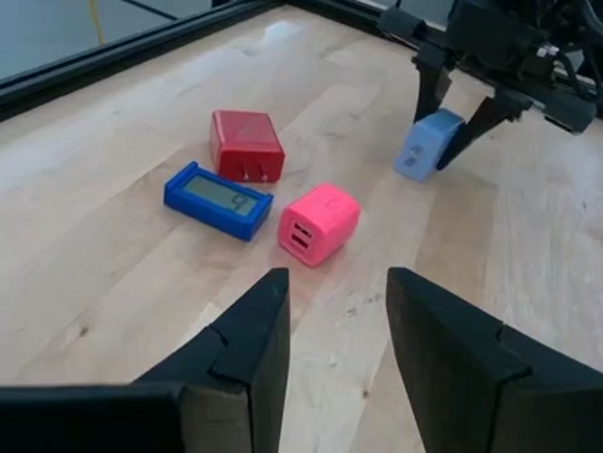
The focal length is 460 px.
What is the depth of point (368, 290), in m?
0.277
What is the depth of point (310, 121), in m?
0.424
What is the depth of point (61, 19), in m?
2.507
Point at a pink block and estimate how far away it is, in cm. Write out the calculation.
Pixel: (319, 221)
Endpoints: (290, 253), (344, 193)
Size in pixels = sqrt((344 - 290)^2 + (253 - 193)^2) = 81 px
Real size ≈ 5.0 cm
Depth = focal length * real size / size in pixels = 460 * 5.0 / 81 = 28.4 cm
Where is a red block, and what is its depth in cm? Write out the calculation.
Pixel: (248, 145)
Endpoints: (211, 144), (283, 149)
Size in pixels = sqrt((283 - 211)^2 + (149 - 144)^2) = 72 px
Real size ≈ 5.1 cm
Depth = focal length * real size / size in pixels = 460 * 5.1 / 72 = 32.6 cm
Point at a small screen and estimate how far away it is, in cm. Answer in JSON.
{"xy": [215, 198], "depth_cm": 29.5}
